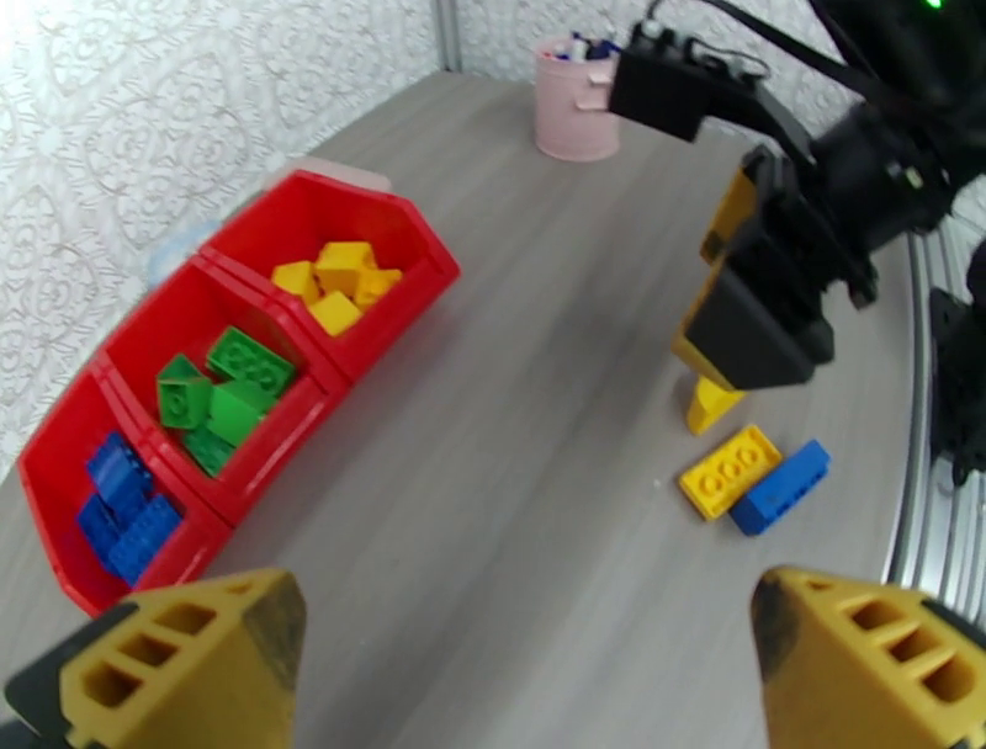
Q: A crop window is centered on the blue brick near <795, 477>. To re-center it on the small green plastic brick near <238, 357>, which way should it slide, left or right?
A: left
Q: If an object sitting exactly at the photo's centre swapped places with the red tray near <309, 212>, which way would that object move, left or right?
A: left
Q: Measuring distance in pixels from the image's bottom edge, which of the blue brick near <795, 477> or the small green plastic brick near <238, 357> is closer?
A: the blue brick
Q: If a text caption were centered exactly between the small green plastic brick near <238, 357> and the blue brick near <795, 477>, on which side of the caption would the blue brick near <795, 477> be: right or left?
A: right
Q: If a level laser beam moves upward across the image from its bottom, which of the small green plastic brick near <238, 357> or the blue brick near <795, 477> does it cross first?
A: the blue brick
